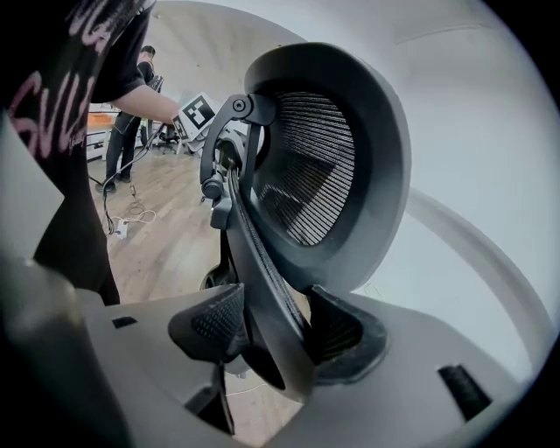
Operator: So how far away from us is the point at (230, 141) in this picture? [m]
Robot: around 0.28m
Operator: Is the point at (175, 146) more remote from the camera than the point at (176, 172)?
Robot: yes
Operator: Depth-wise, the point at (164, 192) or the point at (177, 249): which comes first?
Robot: the point at (177, 249)
